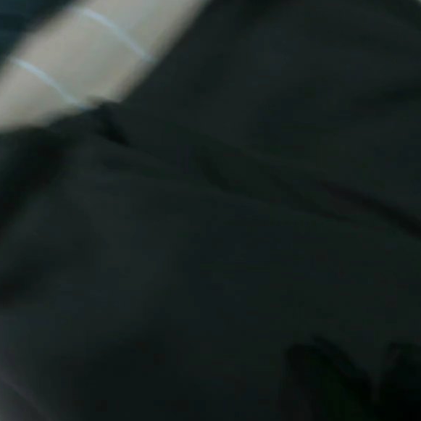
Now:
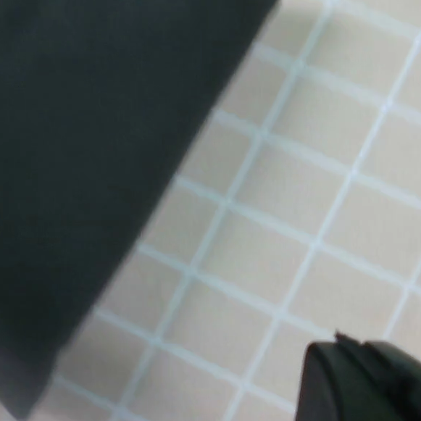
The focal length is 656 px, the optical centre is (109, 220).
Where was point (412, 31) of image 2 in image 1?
out of view
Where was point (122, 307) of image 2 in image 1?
out of view
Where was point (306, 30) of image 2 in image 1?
out of view
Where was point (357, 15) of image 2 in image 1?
out of view
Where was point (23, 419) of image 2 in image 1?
out of view
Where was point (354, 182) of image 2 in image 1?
out of view
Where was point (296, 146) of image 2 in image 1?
out of view
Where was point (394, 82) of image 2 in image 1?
out of view
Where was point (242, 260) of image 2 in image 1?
out of view
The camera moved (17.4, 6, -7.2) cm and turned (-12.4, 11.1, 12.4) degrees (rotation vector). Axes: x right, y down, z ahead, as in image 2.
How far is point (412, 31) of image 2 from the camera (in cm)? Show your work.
Match in image 1: out of view, so can't triangulate
Depth by eye ≈ 32.2 cm
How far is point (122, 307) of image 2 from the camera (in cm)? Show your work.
Match in image 1: out of view, so can't triangulate
Depth by eye ≈ 32.0 cm
